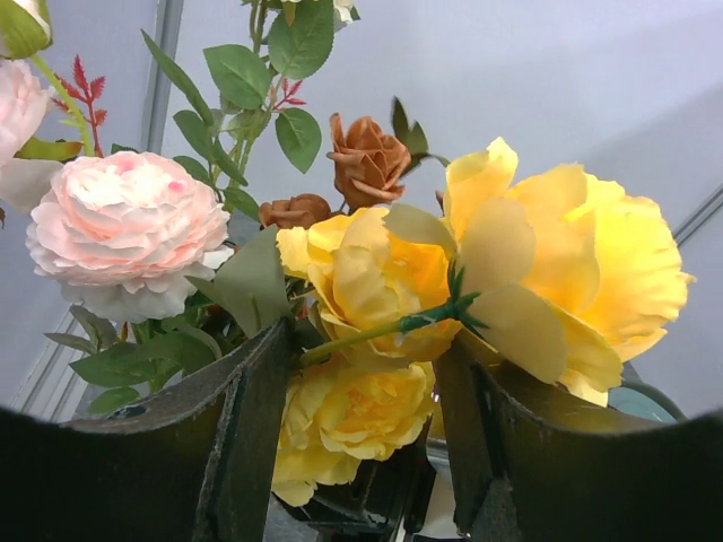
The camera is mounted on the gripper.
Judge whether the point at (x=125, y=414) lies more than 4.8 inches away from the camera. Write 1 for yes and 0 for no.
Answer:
0
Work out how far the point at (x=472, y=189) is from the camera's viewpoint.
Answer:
4.6 inches
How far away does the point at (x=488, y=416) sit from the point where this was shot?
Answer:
3.3 inches
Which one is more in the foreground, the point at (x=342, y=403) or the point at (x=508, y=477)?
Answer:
The point at (x=508, y=477)
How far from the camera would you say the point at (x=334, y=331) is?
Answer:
5.3 inches
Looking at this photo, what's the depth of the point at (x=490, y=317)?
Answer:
4.3 inches
